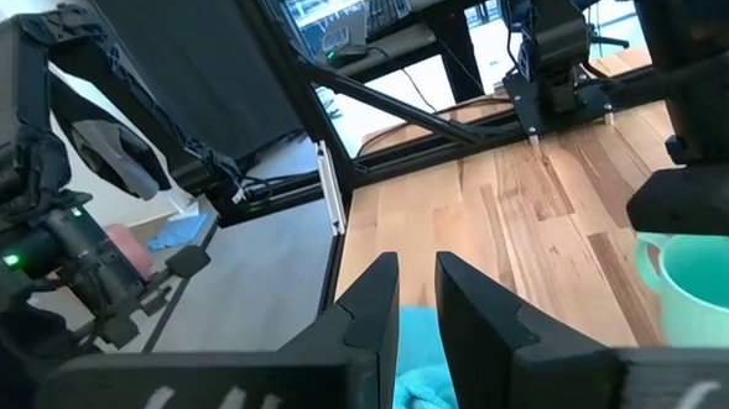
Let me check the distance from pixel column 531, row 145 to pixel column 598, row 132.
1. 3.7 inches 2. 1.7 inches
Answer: 1.
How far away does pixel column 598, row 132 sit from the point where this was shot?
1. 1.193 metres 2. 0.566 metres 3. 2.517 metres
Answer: 2.
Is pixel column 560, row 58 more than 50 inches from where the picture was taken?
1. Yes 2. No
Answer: 2.
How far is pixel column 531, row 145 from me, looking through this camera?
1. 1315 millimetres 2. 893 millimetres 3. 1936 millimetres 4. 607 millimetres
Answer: 4.
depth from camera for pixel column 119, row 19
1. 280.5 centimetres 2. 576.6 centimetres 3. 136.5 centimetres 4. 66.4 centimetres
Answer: 1.
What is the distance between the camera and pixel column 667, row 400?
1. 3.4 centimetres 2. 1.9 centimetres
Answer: 1.
